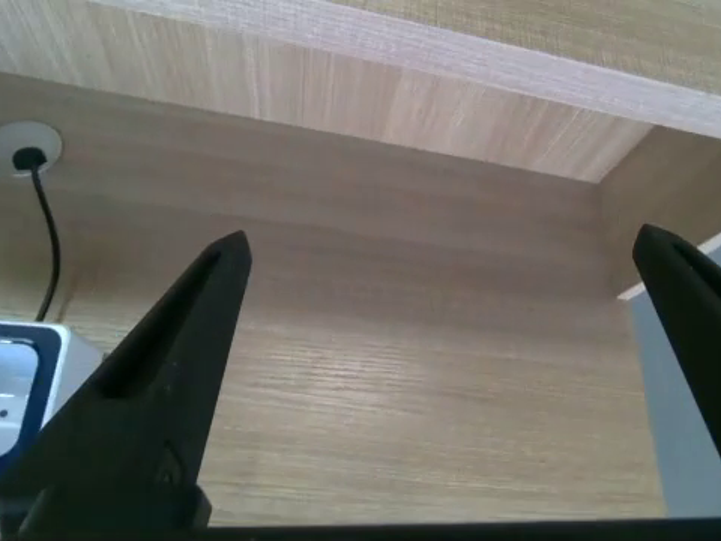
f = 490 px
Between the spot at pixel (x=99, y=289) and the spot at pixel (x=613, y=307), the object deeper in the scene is the spot at pixel (x=613, y=307).
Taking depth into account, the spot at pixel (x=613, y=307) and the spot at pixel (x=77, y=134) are 53.7 cm apart.
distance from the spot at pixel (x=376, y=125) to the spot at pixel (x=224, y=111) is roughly 14.9 cm
